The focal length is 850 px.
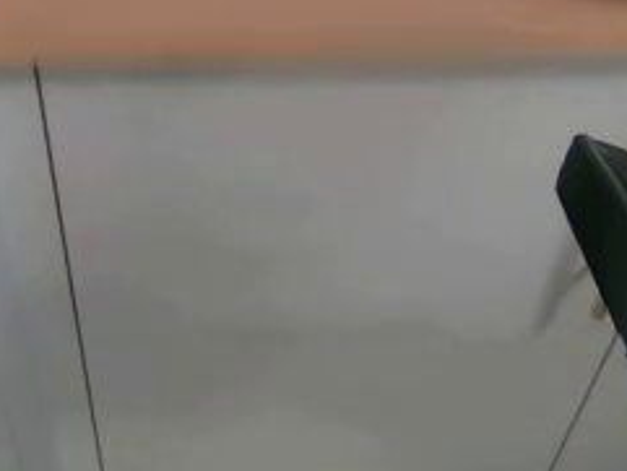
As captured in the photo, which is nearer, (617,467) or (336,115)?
(336,115)

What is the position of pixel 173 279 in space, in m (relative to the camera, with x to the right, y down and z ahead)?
(-0.097, 0.030, 0.572)

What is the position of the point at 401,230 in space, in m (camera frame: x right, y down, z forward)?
(0.055, -0.004, 0.564)

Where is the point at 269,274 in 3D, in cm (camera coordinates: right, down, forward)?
(-3.2, 2.6, 58.0)

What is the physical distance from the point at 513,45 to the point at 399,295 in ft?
0.714

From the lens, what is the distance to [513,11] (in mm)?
462

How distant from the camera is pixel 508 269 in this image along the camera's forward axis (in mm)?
605

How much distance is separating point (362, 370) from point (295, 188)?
0.682 ft

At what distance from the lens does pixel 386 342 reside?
65.1 cm

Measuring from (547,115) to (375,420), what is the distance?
323mm

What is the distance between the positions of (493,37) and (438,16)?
30 mm

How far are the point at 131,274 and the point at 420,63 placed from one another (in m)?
0.236

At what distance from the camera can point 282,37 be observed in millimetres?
430

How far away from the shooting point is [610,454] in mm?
801

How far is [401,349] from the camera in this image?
2.168 ft

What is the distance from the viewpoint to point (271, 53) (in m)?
0.434

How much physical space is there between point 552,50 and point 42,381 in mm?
431

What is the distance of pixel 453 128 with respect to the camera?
0.506m

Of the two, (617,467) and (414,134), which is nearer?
(414,134)

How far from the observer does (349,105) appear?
48.2cm
